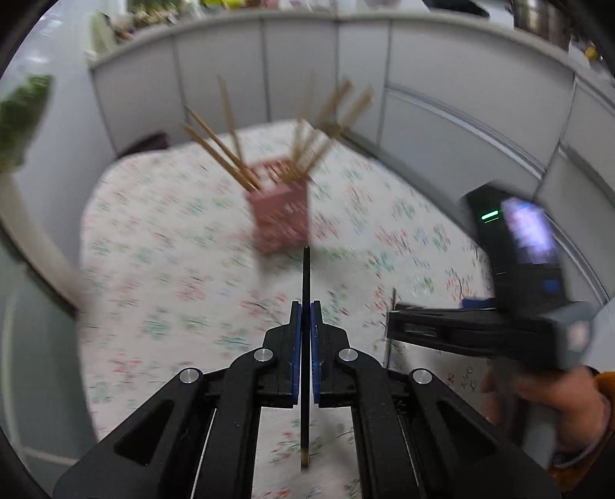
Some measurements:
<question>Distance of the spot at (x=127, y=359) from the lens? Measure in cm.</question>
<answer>20.3 cm</answer>
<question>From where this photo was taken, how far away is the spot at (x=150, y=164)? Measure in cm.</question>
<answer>47.3 cm</answer>
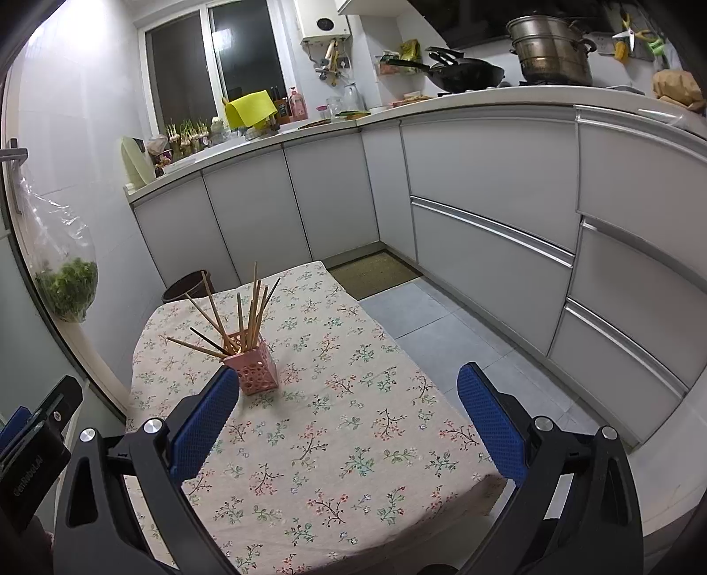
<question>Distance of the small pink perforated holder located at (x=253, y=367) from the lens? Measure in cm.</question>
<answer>43.5 cm</answer>
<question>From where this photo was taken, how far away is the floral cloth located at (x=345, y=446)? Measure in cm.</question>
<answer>34.2 cm</answer>
